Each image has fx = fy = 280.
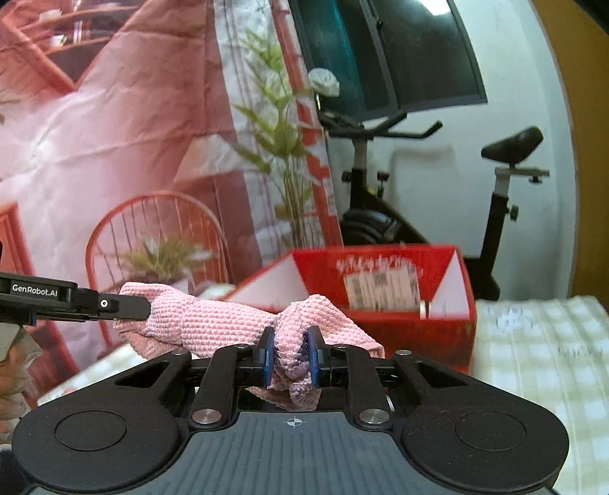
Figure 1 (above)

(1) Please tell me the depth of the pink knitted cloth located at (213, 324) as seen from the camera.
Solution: The depth is 15.7 cm.
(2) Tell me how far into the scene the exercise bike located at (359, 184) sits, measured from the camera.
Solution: It's 113.1 cm away.
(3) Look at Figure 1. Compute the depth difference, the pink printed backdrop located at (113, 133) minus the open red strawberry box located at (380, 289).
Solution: 8.5 cm farther.
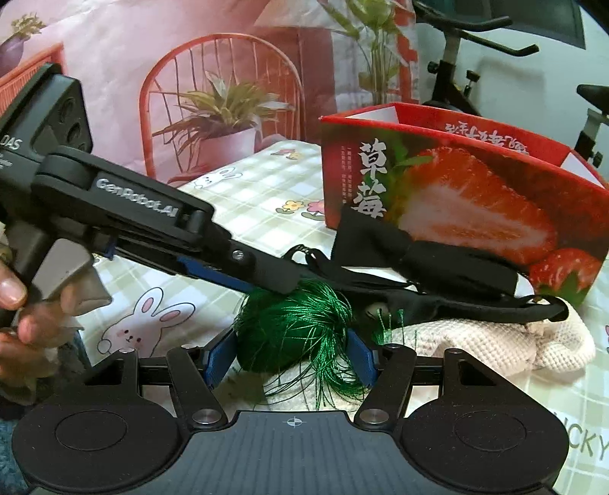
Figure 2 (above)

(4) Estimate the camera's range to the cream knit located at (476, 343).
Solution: About 14.7 cm.
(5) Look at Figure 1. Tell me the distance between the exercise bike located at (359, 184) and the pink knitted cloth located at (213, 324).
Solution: Roughly 109.3 cm.
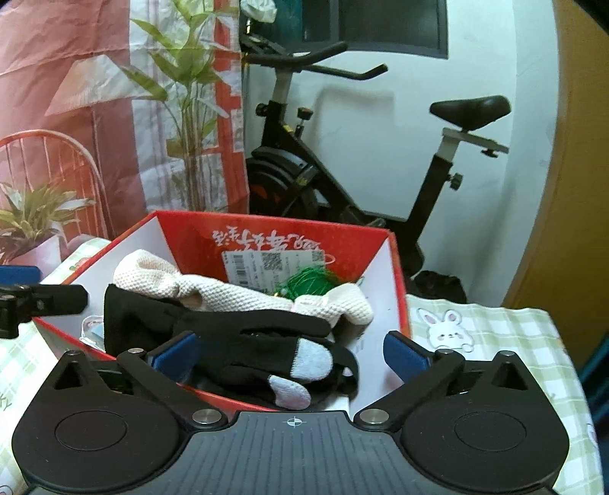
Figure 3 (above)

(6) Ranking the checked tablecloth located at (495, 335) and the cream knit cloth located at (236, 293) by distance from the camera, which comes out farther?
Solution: The checked tablecloth lies farther out.
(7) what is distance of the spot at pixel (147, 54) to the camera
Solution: Roughly 49.4 cm.
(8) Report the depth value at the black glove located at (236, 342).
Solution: Its depth is about 18.7 cm.
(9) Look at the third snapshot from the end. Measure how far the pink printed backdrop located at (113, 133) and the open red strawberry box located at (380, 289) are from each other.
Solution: Around 71.6 cm, point to point.
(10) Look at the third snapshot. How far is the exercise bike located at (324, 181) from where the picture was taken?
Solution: Estimated at 94.3 cm.
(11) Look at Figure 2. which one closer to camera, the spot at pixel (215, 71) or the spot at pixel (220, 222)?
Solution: The spot at pixel (220, 222) is closer to the camera.
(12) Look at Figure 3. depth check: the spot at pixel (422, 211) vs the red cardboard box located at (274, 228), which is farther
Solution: I'd go with the spot at pixel (422, 211).
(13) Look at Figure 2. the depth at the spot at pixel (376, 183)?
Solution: Roughly 25.7 cm from the viewpoint.
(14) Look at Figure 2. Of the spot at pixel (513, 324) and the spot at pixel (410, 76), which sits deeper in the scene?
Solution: The spot at pixel (410, 76) is farther.
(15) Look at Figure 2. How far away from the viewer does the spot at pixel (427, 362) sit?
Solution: That's 8.4 cm.
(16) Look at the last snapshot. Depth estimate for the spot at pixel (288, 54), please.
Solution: About 86.6 cm from the camera.
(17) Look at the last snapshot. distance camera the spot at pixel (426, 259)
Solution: Depth: 113.4 cm.
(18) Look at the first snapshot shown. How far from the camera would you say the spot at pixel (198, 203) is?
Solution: Roughly 75.4 cm from the viewpoint.
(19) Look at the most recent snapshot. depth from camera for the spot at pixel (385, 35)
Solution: I'd estimate 87.4 cm.
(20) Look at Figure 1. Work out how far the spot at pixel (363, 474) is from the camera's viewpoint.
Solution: Looks like 3.9 cm.
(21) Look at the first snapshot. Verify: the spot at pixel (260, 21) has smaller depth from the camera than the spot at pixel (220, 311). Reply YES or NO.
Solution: NO
